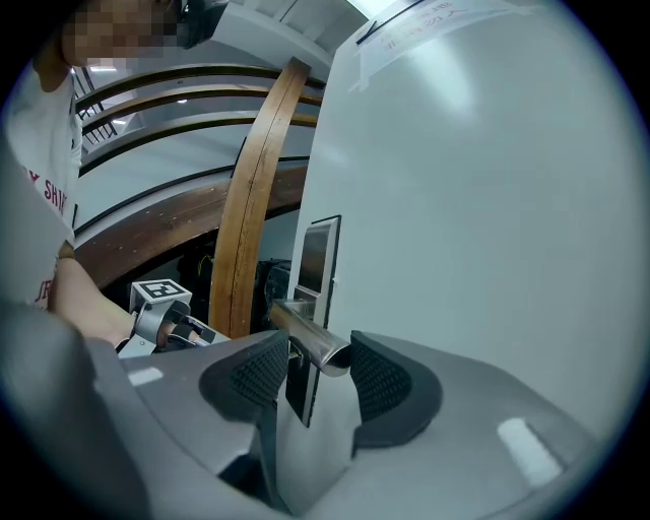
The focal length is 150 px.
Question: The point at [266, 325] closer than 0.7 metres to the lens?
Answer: No

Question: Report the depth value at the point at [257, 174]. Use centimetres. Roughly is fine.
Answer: ~53 centimetres

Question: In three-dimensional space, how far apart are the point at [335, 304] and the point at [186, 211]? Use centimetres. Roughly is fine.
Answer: ~70 centimetres

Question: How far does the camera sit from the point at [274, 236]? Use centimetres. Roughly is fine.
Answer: ~197 centimetres

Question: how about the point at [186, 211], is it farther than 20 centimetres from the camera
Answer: Yes

